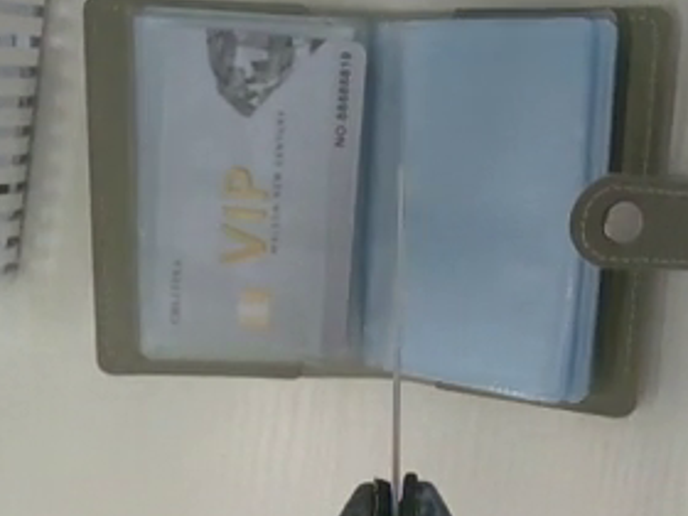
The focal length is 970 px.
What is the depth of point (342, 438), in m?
0.30
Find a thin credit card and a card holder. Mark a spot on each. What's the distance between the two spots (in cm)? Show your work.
Thin credit card: pixel (251, 104), depth ≈ 25.8 cm
Card holder: pixel (524, 286), depth ≈ 25.0 cm
Gap across the image ≈ 8.8 cm
Depth gap = 25.8 - 25.0 = 0.8 cm
Straight-line distance = √(gap across the image² + depth gap²) = √(8.8² + 0.8²) = 8.8 cm
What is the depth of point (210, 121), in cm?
25.8
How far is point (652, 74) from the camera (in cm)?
23.4
